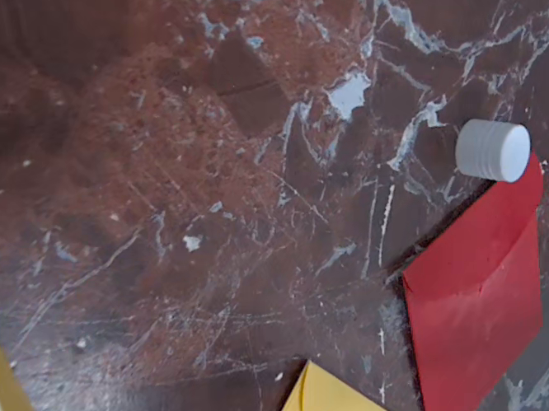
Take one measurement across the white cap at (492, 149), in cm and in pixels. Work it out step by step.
Physical span ≈ 3.1 cm
Edges: (457, 145), (530, 155)
Span in the image = sqrt((530 - 457)^2 + (155 - 145)^2) = 74 px
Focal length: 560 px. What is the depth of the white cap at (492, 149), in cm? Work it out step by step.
Distance = focal length * physical span / span in the image = 560 * 3.1 / 74 = 23.5 cm
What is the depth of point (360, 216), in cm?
21.5
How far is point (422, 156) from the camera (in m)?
0.23
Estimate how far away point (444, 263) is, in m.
0.25
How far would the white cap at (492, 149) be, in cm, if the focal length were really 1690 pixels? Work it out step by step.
Distance = focal length * physical span / span in the image = 1690 * 3.1 / 74 = 70.8 cm
